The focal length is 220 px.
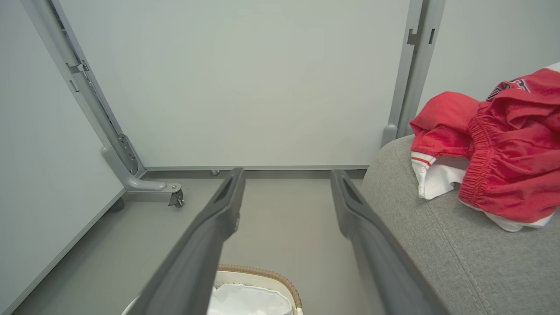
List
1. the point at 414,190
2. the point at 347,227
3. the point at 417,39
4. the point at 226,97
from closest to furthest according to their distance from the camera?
the point at 347,227
the point at 414,190
the point at 417,39
the point at 226,97

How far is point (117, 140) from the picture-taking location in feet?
2.787

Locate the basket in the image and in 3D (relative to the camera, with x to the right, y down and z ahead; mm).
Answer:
(262, 273), at (-37, 205, 434)

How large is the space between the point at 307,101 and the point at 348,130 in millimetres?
177

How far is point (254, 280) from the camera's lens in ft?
1.467

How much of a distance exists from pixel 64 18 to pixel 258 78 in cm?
62.4

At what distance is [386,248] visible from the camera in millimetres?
64

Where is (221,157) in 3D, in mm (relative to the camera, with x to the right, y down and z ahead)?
(-246, -64, 876)

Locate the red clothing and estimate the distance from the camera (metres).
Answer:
[498, 152], 0.236 metres

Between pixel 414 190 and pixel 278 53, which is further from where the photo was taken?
pixel 278 53

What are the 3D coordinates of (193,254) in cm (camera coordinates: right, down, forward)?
(-2.8, 2.6, 6.7)

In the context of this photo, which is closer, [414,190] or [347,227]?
[347,227]

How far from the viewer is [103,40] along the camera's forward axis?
0.658 meters

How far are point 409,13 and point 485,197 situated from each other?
1.817 ft

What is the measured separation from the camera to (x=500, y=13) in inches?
19.72

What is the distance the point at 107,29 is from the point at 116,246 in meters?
0.712

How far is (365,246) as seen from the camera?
0.067m

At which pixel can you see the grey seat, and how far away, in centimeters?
(437, 245), 25.4 centimeters

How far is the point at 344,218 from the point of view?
84mm

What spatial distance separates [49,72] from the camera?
1.852 feet
